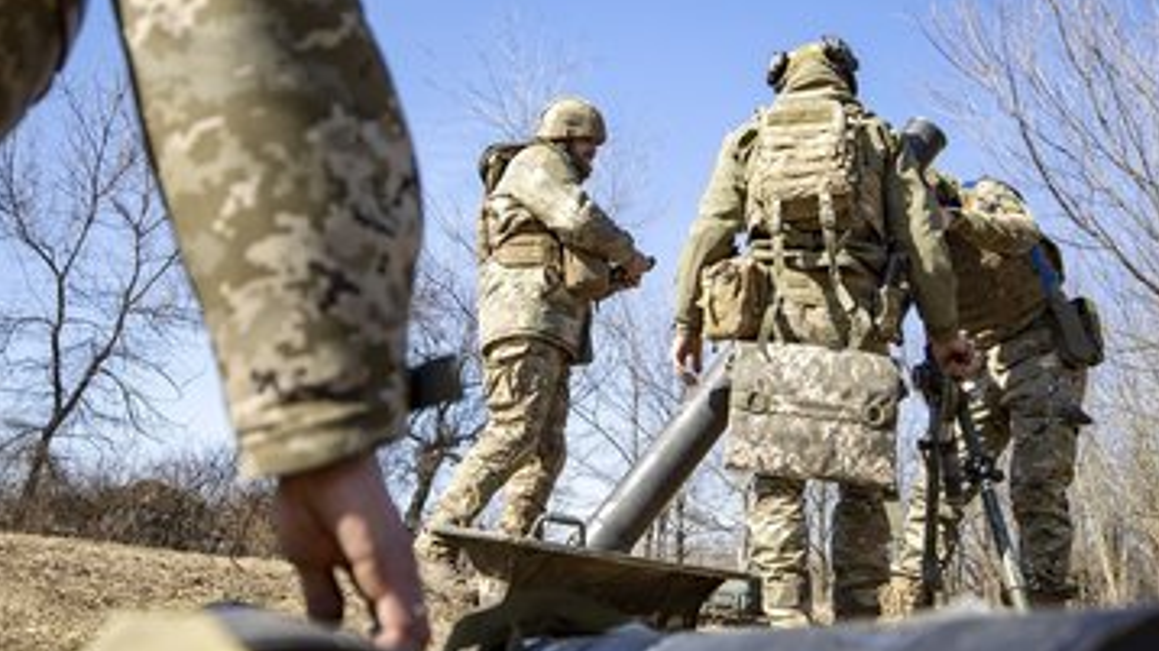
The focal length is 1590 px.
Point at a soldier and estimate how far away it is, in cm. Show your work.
Pixel: (823, 289)
Edge pixels: (817, 43), (836, 613)
Span in the image = sqrt((836 - 817)**2 + (613 - 43)**2) = 570 px
Real span ~ 177.2 cm
Distance from the camera = focal length * real span / span in the image = 1590 * 177.2 / 570 = 494.3 cm
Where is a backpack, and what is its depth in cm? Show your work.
Pixel: (814, 189)
Edge pixels: (810, 95), (846, 312)
Span in the image = sqrt((846 - 810)**2 + (312 - 95)**2) = 220 px
Real span ~ 67.9 cm
Distance from the camera = focal length * real span / span in the image = 1590 * 67.9 / 220 = 490.7 cm
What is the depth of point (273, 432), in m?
1.502
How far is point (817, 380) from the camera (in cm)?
464.7
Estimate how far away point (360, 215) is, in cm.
156.6
